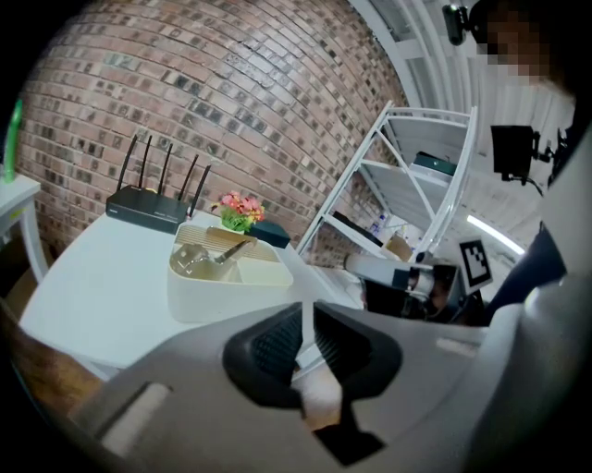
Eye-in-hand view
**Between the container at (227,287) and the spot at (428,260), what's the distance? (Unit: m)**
0.278

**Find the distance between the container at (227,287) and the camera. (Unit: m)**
0.171

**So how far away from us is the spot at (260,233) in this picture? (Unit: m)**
0.581

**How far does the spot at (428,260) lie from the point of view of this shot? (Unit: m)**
0.149

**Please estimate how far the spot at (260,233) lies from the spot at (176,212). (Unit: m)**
0.324

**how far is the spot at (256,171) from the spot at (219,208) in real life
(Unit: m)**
0.239

